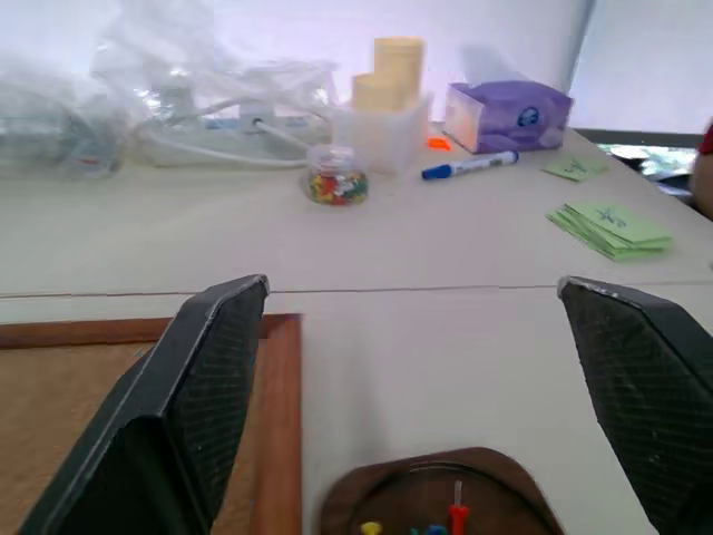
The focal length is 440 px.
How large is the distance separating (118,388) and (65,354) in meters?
0.210

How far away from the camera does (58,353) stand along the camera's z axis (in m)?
0.231

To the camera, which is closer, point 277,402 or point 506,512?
point 506,512

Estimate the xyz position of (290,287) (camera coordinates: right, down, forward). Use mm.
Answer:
(-42, 14, 307)

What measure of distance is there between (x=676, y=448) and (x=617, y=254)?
0.348m

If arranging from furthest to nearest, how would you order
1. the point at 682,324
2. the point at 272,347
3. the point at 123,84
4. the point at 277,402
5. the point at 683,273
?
the point at 123,84 > the point at 683,273 > the point at 272,347 > the point at 277,402 > the point at 682,324

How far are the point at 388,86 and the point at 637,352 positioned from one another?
450 millimetres

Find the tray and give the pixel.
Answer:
(347, 507)

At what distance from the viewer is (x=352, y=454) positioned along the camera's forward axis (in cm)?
20.3

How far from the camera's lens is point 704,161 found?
54.8 cm

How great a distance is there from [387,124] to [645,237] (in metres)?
0.259

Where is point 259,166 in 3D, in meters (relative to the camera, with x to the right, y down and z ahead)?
(-0.100, -0.110, 0.476)

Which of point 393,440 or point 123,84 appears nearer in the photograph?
point 393,440

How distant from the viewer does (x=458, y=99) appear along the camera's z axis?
1.794 feet

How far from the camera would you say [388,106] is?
1.536 feet

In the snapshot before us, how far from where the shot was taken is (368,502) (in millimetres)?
172

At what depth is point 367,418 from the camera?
0.721ft

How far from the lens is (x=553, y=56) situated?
31.52 inches
